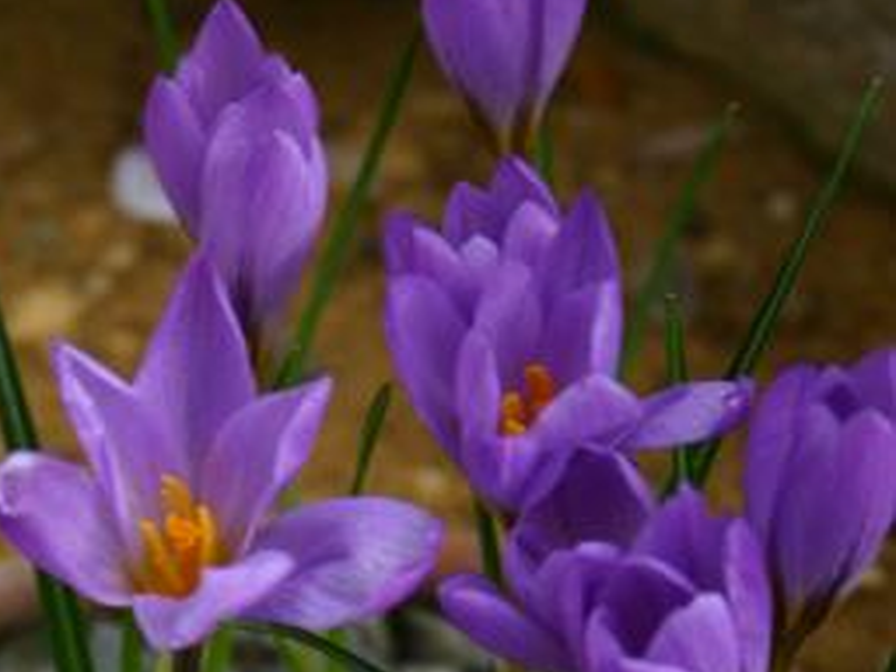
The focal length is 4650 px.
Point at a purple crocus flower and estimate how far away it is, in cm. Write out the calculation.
Pixel: (204, 491)
Edges: (64, 407), (414, 589)
Size in the image = √((414 − 64)² + (589 − 407)²) = 394 px
True size ≈ 4.1 cm
Distance = focal length × true size / size in the image = 4650 × 4.1 / 394 = 48.4 cm
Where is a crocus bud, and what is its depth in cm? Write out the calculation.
Pixel: (243, 162)
Edges: (218, 1), (271, 323)
Size in the image = √((271 − 218)² + (323 − 1)²) = 326 px
True size ≈ 3.5 cm
Distance = focal length × true size / size in the image = 4650 × 3.5 / 326 = 49.9 cm
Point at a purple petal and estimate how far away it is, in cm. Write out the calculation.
Pixel: (348, 558)
Edges: (264, 603), (439, 533)
Size in the image = √((439 − 264)² + (603 − 533)²) = 188 px
True size ≈ 1.9 cm
Distance = focal length × true size / size in the image = 4650 × 1.9 / 188 = 47.0 cm
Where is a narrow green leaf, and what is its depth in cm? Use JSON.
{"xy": [8, 397], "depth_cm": 53.0}
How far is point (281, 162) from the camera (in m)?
0.493
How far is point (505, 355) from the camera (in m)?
0.496
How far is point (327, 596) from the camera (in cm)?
47.7
